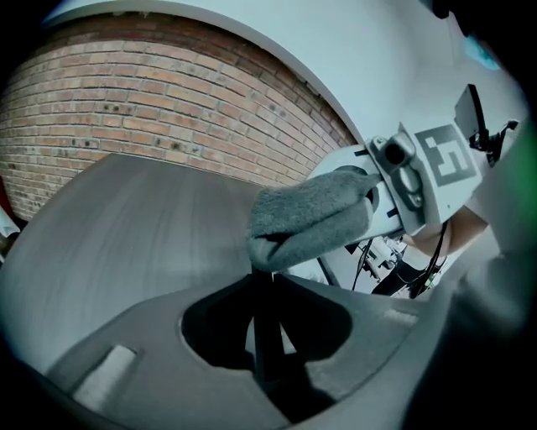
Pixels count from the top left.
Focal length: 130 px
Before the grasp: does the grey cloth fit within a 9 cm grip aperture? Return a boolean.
True

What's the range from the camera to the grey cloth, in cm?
Its depth is about 8.9 cm.

